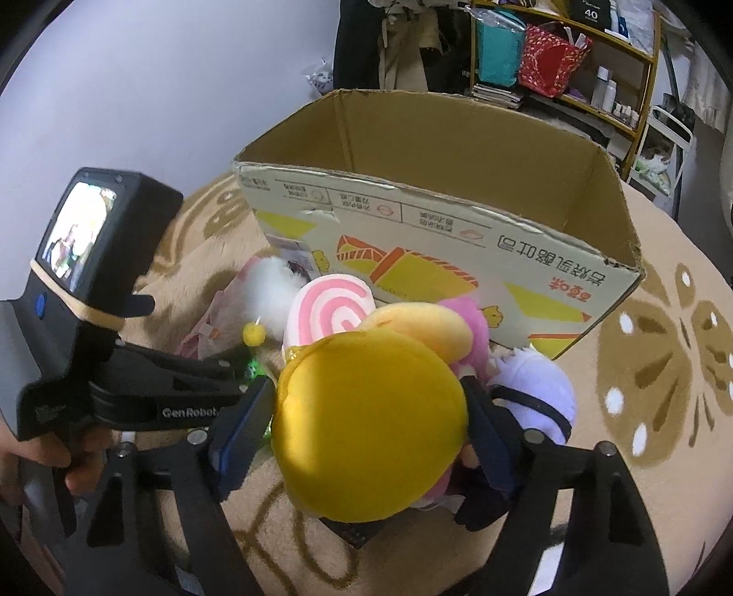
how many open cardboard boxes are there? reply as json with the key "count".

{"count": 1}

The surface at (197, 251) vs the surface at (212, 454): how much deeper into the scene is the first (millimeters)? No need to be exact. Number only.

214

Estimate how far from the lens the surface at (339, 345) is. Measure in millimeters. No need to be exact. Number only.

98

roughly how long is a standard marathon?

about 42 kilometres

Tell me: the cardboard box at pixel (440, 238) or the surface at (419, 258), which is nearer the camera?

cardboard box at pixel (440, 238)

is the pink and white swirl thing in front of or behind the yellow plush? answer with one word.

behind

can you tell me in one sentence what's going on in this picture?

a gripper is holding a round yellow plush over a pile of soft toys, with an open cardboard box behind them on a flower-patterned blanket.

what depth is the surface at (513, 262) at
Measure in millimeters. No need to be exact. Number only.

121

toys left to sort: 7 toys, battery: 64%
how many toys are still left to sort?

7 toys

